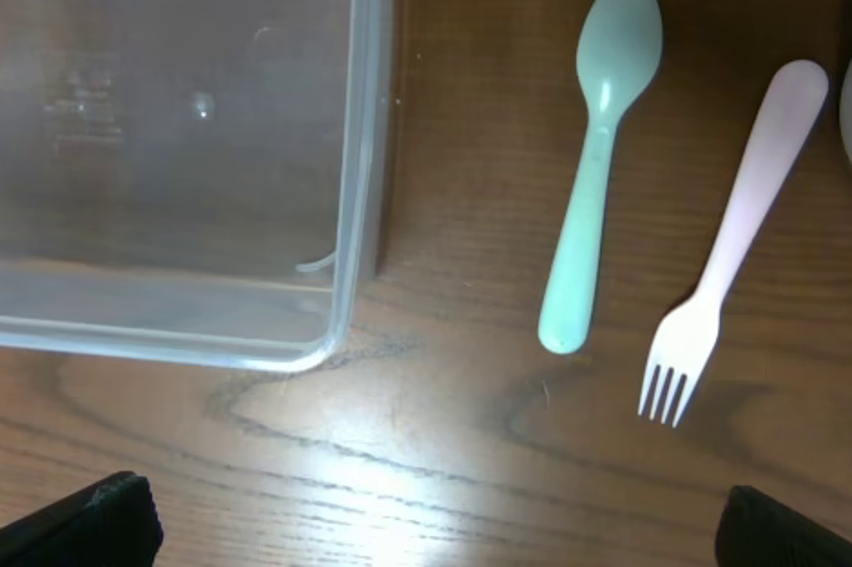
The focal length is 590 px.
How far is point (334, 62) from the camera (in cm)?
25.9
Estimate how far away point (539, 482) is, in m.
0.283
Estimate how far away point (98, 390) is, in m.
0.301
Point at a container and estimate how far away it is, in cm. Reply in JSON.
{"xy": [120, 136], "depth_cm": 27.6}
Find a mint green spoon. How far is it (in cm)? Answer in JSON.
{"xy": [620, 44], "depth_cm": 23.8}
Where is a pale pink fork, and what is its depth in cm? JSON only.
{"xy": [680, 348], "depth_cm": 26.0}
